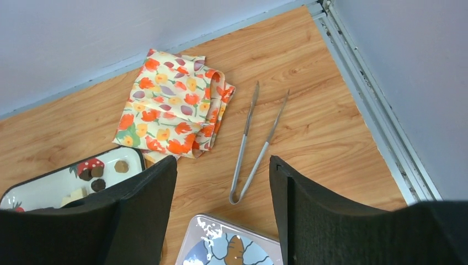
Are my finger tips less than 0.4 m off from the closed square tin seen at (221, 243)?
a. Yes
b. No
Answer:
a
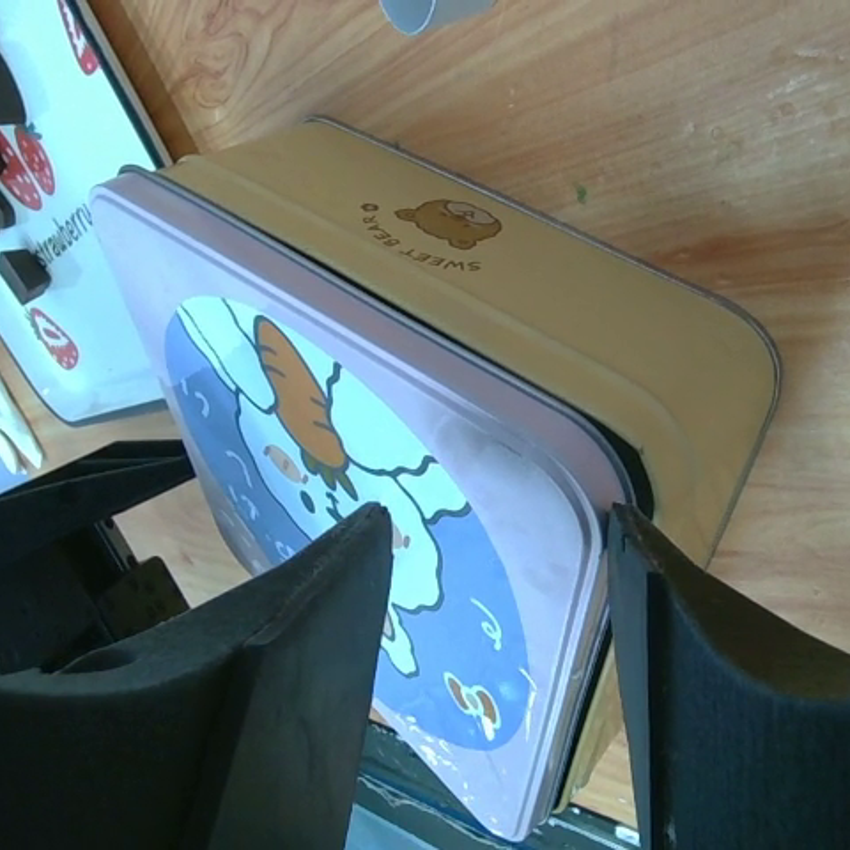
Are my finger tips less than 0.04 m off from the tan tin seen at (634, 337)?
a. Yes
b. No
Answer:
b
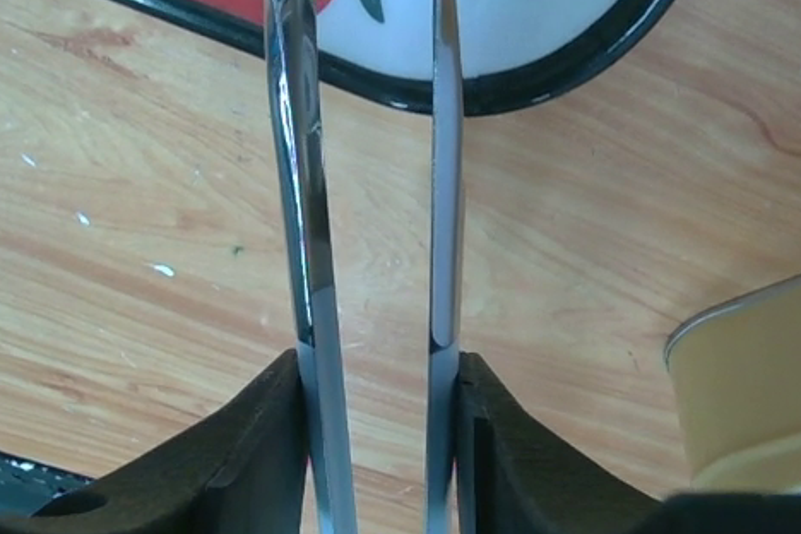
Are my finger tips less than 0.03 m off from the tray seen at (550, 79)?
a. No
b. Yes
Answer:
a
